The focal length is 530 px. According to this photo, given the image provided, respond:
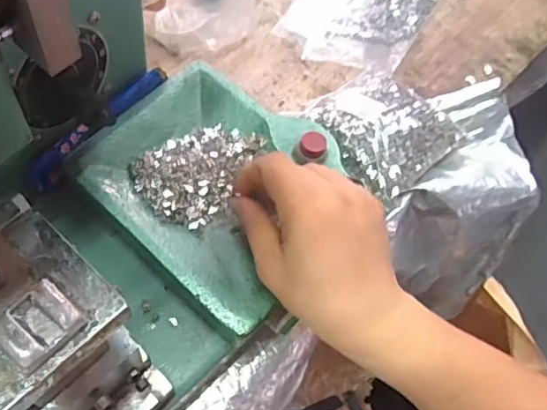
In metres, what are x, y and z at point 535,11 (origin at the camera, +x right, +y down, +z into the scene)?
(0.332, -0.245, 0.802)

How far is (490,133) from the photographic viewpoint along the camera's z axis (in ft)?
1.953

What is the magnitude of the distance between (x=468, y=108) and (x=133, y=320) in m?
0.406

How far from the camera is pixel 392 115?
0.539 m

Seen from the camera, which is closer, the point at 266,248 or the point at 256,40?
the point at 266,248

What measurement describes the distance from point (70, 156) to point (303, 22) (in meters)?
0.342

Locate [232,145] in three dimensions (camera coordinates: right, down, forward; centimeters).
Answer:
(-3.5, -4.7, 43.8)

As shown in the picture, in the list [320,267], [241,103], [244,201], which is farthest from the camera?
[241,103]

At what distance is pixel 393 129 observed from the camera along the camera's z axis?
52.9 centimetres

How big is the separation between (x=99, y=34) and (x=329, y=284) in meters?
0.226

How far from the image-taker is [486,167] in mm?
564

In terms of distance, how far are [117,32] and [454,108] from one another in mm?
357

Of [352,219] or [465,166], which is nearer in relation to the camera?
[352,219]

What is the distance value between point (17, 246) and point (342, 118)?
354 millimetres

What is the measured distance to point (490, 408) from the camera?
333 mm

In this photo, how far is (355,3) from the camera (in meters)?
0.677

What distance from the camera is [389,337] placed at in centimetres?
32.4

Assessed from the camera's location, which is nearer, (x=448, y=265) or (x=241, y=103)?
(x=241, y=103)

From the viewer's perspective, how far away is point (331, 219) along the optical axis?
1.054 feet

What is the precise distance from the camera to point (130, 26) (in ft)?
1.289

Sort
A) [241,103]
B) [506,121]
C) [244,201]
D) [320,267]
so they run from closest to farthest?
1. [320,267]
2. [244,201]
3. [241,103]
4. [506,121]

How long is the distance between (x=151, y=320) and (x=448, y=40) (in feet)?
1.664

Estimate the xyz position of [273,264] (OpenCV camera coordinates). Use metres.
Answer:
(-0.001, 0.038, 0.338)
